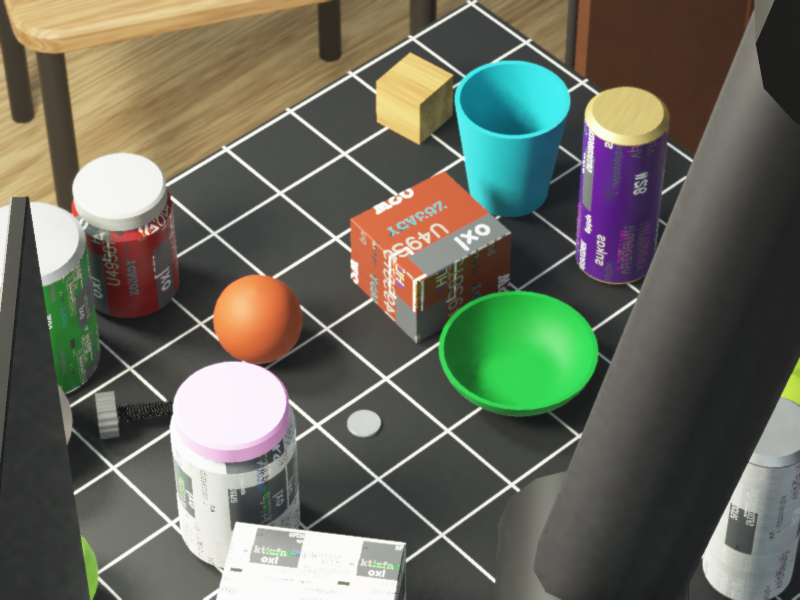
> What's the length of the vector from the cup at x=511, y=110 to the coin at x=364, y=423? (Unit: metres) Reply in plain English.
That's roughly 0.26 meters.
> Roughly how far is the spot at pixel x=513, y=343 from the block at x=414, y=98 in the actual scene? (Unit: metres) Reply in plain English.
My estimate is 0.21 meters.
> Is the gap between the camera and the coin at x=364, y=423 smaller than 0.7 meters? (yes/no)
No
